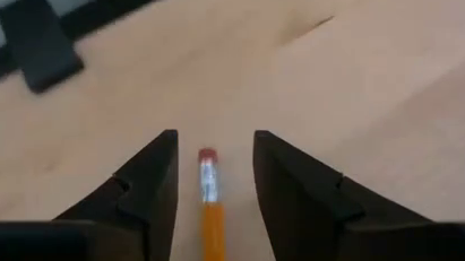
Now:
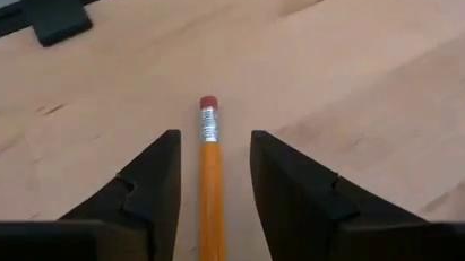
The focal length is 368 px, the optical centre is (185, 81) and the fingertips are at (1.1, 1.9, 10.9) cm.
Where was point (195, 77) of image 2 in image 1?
[192, 121]
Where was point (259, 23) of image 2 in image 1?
[260, 50]
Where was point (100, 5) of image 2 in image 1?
[91, 40]
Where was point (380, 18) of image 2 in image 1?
[389, 39]
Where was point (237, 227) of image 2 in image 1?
out of view
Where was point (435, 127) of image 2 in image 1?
[448, 168]
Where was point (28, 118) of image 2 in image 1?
[25, 175]
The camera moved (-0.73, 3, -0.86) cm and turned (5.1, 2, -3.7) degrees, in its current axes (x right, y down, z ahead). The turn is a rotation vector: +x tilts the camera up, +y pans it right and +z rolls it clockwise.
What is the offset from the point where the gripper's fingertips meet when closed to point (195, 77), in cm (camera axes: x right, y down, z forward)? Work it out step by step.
In image 1: (192, 121)
Lens distortion: small
Without the rotation = (192, 121) rotated by (-5.1, -2, 3.7) degrees = (175, 154)
Shift in y = 154 - 77 = 77 px
Pixels from centre = 154 - 81 = 73 px
Depth = (focal length · move down - pixels from centre · move ahead) / shift = (368 · 3 - 73 · (-0.86)) / 77 = (1104 - (-62.78)) / 77 = 1166.78 / 77 = 15.2 cm
Right of the camera = (x - centre x) · depth / focal length = (195 - 185) · 15.2 / 368 = 0.4 cm
Down from the camera = (y - centre y) · depth / focal length = (77 - 81) · 15.2 / 368 = -0.2 cm
From the fingertips = (right, down, depth) - fingertips = (0.4, -0.2, 15.2) - (1.1, 1.9, 10.9) = (-0.7, -2.1, 4.3) cm
Between the fingers? no
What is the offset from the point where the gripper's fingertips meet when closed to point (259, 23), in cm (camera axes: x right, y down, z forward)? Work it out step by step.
In image 1: (260, 50)
Lens distortion: small
Without the rotation = (260, 50) rotated by (-5.1, -2, 3.7) degrees = (247, 87)
Shift in y = 87 - 23 = 64 px
Pixels from centre = 87 - 81 = 6 px
Depth = (focal length · move down - pixels from centre · move ahead) / shift = (368 · 3 - 6 · (-0.86)) / 64 = (1104 - (-5.16)) / 64 = 1109.16 / 64 = 17.3 cm
Right of the camera = (x - centre x) · depth / focal length = (259 - 185) · 17.3 / 368 = 3.5 cm
Down from the camera = (y - centre y) · depth / focal length = (23 - 81) · 17.3 / 368 = -2.7 cm
From the fingertips = (right, down, depth) - fingertips = (3.5, -2.7, 17.3) - (1.1, 1.9, 10.9) = (2.4, -4.6, 6.4) cm
Between the fingers? no
